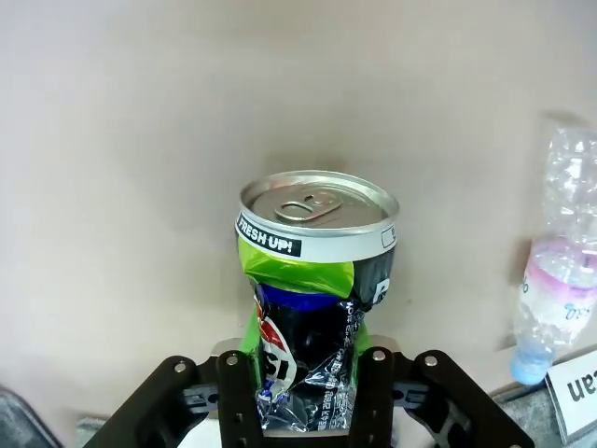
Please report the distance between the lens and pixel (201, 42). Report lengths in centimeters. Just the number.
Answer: 12.3
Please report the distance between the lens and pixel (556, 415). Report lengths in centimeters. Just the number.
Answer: 20.1
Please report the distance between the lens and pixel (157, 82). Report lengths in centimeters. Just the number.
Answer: 12.8
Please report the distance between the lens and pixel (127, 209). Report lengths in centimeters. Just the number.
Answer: 15.0
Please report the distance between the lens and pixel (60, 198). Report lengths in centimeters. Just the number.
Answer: 14.3
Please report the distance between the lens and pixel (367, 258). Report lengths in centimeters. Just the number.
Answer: 10.3
